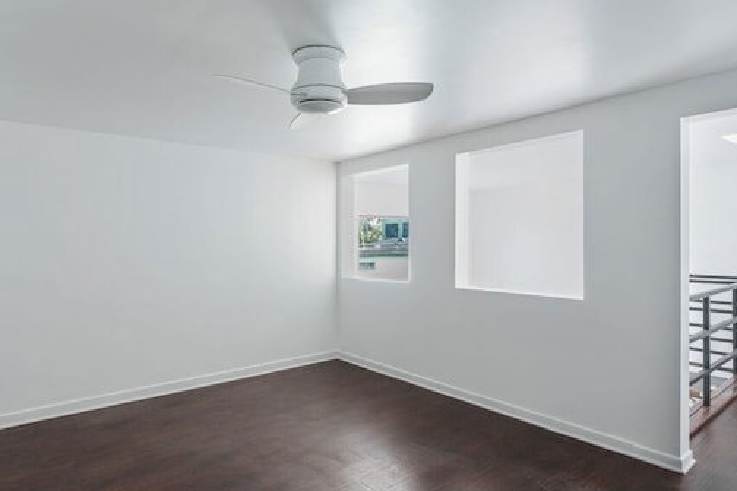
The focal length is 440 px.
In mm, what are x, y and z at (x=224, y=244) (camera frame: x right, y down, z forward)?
(-1530, -5, 4557)

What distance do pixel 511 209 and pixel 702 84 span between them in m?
5.09

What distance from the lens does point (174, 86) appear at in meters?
2.73

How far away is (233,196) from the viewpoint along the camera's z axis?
15.2 feet

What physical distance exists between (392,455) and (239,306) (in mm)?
2446

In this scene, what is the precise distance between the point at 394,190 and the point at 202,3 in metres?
6.01

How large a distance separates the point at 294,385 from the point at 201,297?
1316 mm

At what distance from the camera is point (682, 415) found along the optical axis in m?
2.77

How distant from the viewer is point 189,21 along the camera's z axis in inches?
75.0

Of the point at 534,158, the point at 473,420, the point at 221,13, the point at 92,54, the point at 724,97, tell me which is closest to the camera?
the point at 221,13

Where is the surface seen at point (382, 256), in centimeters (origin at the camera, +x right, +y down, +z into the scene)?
(23, 20, 776)

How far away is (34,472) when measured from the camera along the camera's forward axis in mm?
2651

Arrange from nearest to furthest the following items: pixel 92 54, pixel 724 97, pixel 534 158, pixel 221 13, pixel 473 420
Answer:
pixel 221 13
pixel 92 54
pixel 724 97
pixel 473 420
pixel 534 158

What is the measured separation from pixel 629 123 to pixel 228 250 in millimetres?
3695

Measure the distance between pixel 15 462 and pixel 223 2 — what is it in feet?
10.4

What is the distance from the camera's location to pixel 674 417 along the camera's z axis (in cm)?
279

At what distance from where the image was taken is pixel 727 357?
4251mm

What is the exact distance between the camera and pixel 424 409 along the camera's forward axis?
3784 mm

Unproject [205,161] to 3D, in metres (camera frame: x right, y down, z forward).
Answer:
(-1.68, -0.86, 4.42)

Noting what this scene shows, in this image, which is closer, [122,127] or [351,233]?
[122,127]

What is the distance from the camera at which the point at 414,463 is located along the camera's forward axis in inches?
111

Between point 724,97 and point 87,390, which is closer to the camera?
point 724,97

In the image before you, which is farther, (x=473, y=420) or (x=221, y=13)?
(x=473, y=420)
